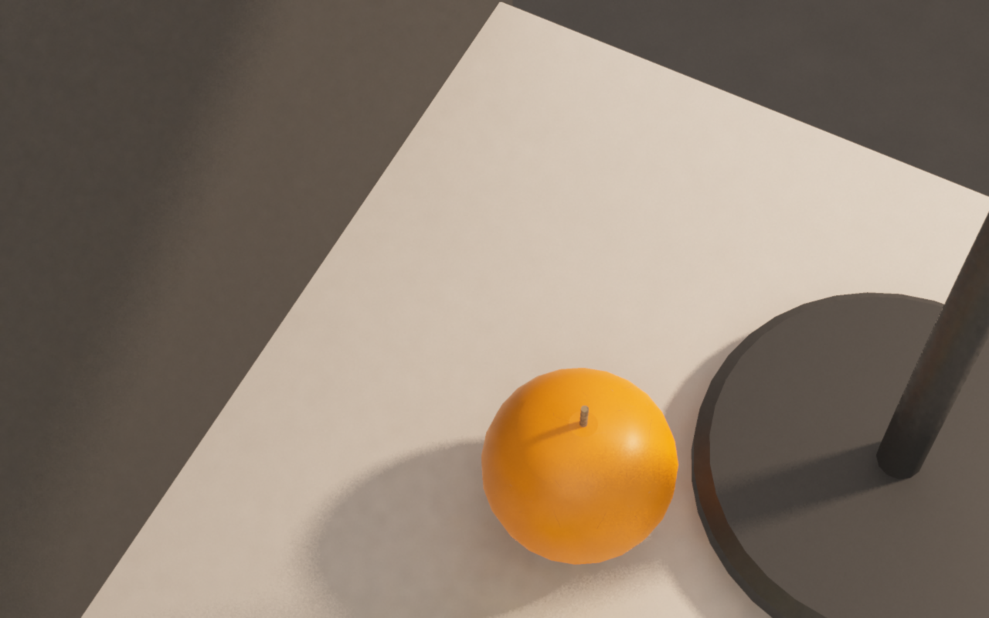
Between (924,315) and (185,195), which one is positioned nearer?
(185,195)

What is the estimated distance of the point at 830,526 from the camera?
0.565 metres

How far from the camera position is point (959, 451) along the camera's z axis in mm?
579

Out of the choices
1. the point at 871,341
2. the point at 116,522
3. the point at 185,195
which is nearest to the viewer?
the point at 185,195

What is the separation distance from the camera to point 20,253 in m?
0.434

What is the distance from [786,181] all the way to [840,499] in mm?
143

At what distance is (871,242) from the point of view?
2.113 feet

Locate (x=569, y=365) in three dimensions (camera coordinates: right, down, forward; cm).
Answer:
(2.7, 2.1, 61.7)

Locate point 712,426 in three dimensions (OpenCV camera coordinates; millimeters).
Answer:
(75, 40, 584)

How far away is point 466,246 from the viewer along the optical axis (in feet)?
2.110

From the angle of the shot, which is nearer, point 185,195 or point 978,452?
point 185,195

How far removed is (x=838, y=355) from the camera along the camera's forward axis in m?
0.598

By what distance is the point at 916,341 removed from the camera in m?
0.601

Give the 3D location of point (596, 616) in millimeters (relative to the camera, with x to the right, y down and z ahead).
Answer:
(34, 102, 568)

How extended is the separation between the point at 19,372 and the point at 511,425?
160mm

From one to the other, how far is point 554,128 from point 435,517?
17.2 centimetres

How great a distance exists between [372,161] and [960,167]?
1.033m

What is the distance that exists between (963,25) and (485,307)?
1147 millimetres

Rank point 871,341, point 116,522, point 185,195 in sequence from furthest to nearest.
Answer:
point 871,341 > point 116,522 > point 185,195

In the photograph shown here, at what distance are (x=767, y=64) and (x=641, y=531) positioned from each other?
3.728ft

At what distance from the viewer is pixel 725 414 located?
586mm

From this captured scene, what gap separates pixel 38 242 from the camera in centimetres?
44.0
